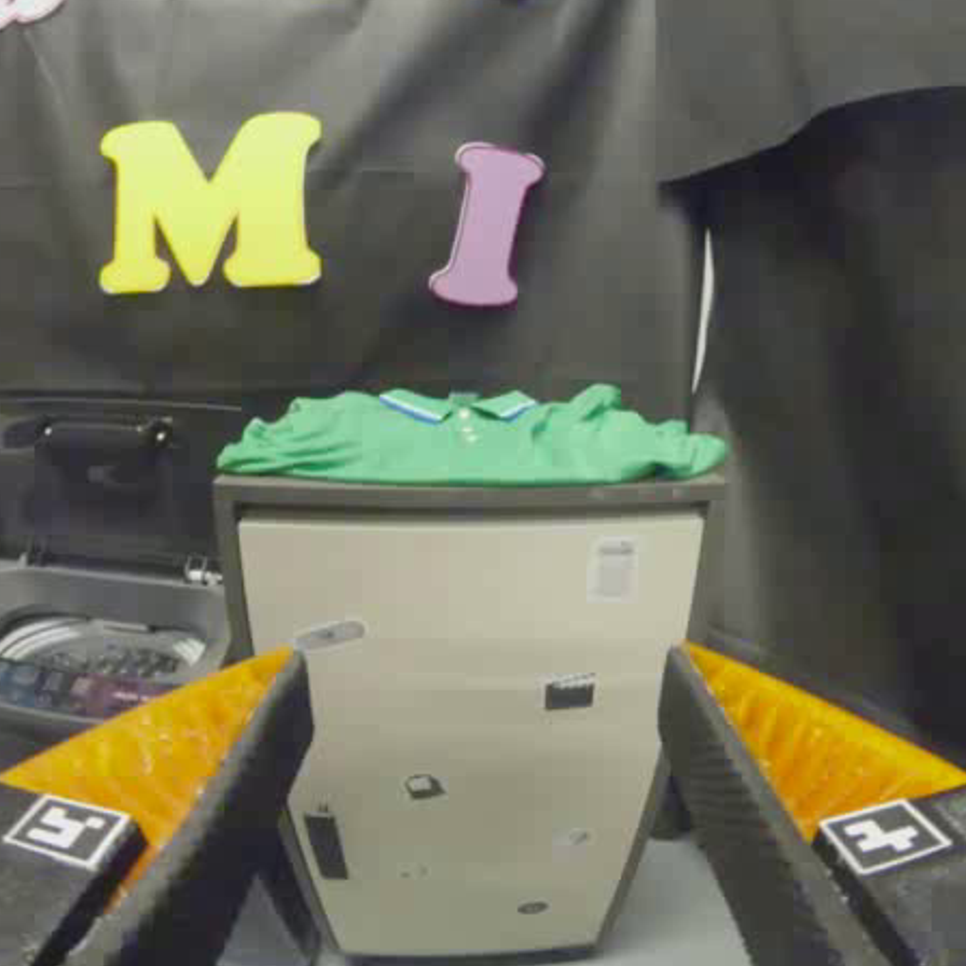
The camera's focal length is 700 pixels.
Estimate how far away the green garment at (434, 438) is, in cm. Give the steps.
Physical span: about 39.6 cm
Edge pixels: (231, 445), (688, 431)
Span in the image = sqrt((688 - 231)^2 + (445 - 431)^2) = 457 px
Depth = focal length * physical span / span in the image = 700 * 39.6 / 457 = 60.7 cm
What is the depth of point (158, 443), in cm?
73.0
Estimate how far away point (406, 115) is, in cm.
102.1
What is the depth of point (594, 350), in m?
1.11
